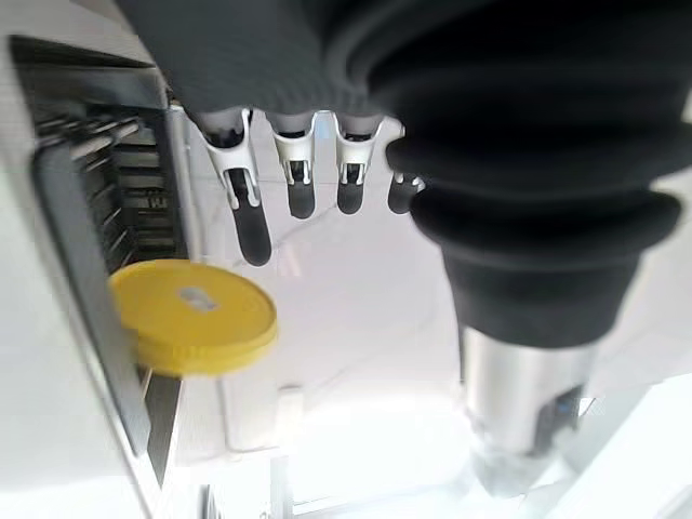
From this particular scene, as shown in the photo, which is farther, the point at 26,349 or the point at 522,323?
the point at 26,349

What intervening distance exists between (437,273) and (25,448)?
0.805 metres

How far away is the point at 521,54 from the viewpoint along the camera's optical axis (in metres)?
0.045

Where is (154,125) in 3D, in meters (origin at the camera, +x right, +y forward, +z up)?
(-0.227, 0.392, 0.175)

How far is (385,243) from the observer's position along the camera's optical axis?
0.765 meters

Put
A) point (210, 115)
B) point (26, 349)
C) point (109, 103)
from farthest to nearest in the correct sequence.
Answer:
point (109, 103), point (26, 349), point (210, 115)

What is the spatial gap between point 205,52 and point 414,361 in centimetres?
100.8

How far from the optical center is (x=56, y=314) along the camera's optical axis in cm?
13.9

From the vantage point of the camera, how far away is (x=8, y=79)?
0.107 m

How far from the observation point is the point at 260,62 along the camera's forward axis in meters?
0.063

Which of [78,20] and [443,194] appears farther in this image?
[78,20]

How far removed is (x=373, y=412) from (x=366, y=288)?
49.0cm

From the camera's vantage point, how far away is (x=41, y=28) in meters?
0.131

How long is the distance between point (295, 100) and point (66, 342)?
5.85 inches

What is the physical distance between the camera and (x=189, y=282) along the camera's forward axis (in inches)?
15.56

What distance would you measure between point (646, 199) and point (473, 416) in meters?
0.056

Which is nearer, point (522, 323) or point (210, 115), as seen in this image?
point (522, 323)

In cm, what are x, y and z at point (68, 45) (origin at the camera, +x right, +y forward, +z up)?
(-13.6, 16.2, 11.2)

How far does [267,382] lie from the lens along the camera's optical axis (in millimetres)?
881

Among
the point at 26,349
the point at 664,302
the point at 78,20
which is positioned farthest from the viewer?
the point at 664,302

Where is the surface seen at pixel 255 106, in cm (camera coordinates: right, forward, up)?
(-2.2, 7.9, 4.0)

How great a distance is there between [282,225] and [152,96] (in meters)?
0.325

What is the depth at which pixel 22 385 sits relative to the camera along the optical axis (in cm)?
11.5
